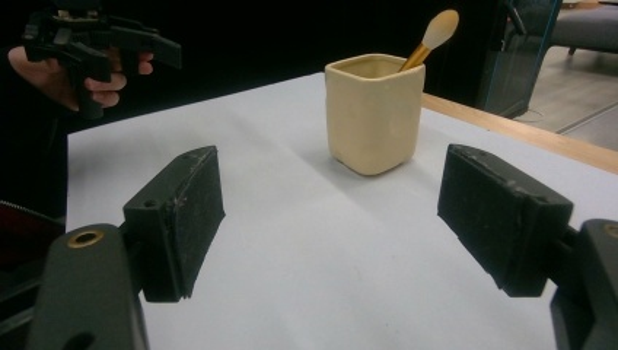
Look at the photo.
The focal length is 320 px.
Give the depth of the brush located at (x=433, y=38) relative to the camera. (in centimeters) approximately 29.8cm
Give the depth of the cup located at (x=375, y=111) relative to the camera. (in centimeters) approximately 30.3cm
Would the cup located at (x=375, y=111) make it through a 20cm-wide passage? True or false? true
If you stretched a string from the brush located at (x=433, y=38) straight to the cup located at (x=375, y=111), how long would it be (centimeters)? approximately 8.7cm
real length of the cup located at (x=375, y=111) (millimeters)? approximately 140mm
